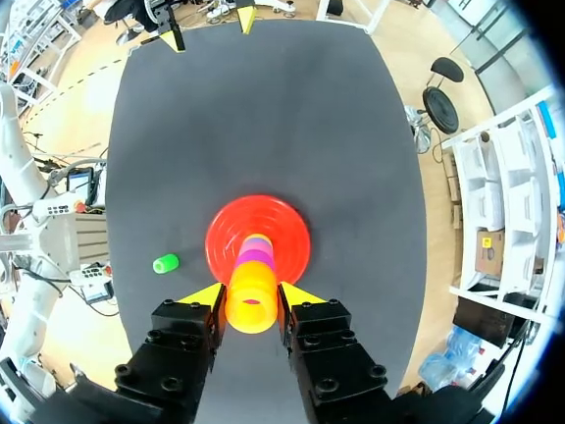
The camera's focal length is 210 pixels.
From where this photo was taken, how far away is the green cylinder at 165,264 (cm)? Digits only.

28.1

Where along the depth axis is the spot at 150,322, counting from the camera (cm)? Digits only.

31.6

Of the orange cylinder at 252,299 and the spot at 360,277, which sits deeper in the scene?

spot at 360,277

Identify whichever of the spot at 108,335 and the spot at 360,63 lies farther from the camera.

spot at 108,335

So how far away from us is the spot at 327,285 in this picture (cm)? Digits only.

34.4

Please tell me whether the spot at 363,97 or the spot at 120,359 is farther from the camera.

spot at 120,359

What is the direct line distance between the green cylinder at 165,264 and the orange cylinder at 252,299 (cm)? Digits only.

26.6

